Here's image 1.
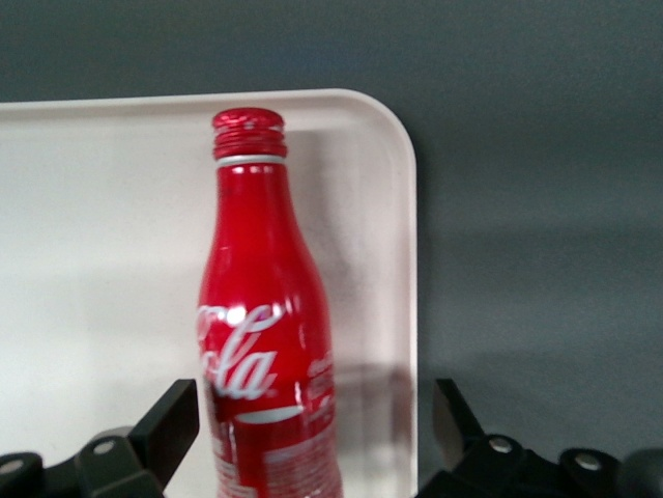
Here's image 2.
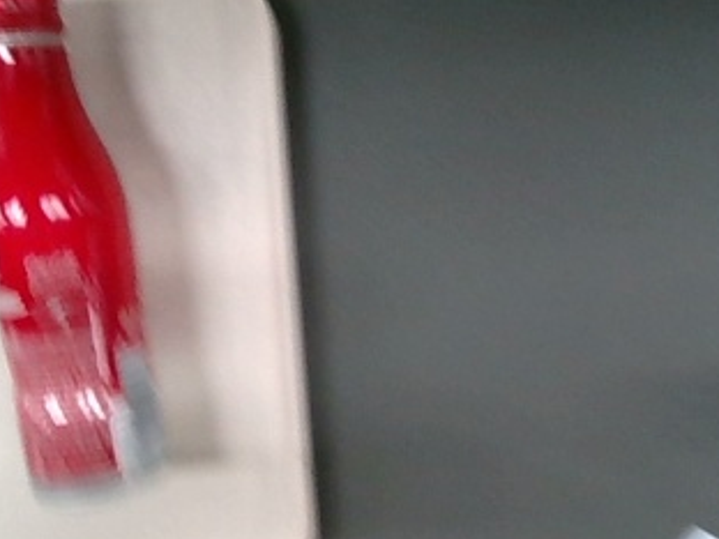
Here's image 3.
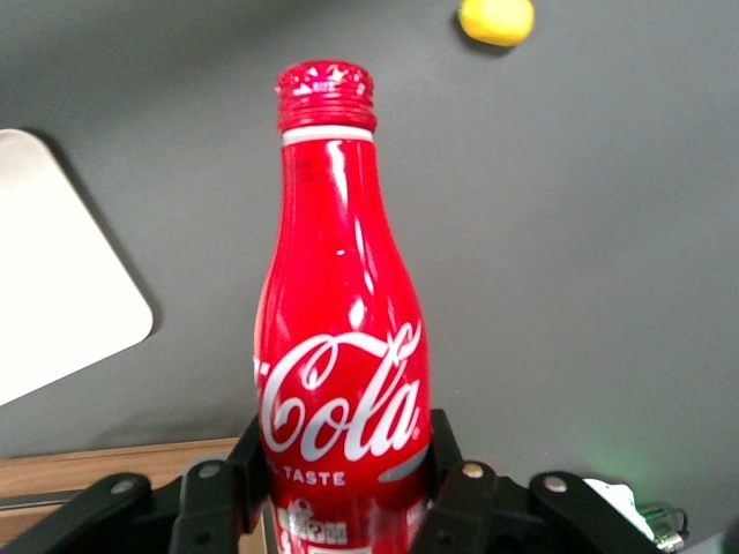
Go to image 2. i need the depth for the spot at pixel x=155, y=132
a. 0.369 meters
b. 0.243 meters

a.

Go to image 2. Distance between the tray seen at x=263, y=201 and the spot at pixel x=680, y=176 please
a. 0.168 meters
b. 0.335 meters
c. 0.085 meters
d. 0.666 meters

a.

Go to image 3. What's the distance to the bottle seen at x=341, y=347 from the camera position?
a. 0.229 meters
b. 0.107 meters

b.

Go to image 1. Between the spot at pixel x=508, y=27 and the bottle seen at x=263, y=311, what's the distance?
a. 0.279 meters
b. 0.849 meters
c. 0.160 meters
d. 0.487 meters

c.

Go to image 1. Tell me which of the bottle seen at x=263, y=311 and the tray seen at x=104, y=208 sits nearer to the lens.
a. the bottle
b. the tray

a.

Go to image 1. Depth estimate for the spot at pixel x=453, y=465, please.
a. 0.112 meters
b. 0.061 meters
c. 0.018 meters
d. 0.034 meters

a.

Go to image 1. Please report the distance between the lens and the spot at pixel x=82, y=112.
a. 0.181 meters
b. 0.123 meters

a.

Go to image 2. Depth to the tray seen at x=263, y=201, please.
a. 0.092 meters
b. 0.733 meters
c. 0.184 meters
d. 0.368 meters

d.

